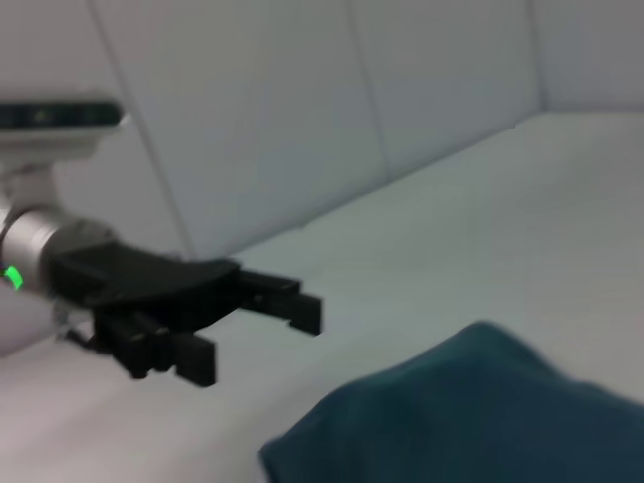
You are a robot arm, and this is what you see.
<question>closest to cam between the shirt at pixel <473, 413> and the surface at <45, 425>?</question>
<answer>I'd say the shirt at pixel <473, 413>.</answer>
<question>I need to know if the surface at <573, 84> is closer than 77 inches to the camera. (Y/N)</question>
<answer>Y</answer>
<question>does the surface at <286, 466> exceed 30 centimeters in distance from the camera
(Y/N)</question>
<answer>Y</answer>
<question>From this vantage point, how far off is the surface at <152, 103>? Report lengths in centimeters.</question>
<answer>Somewhere near 86.8 centimeters.</answer>
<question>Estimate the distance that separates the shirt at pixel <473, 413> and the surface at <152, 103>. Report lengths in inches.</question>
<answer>The distance is about 25.0 inches.</answer>
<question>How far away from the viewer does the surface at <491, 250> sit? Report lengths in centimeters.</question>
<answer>The camera is 71.5 centimeters from the surface at <491, 250>.</answer>
